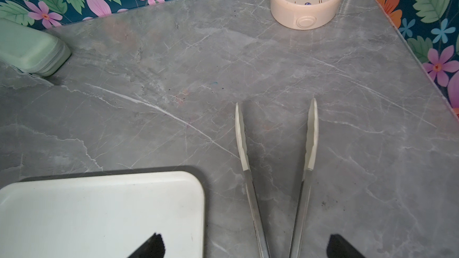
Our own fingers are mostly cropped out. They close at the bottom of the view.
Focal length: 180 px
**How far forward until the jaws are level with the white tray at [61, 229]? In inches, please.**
Around 3.9 inches to go.

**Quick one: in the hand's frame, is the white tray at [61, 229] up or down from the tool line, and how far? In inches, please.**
Shift 4.3 inches down.

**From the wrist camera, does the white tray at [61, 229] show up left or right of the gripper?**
Should be left.

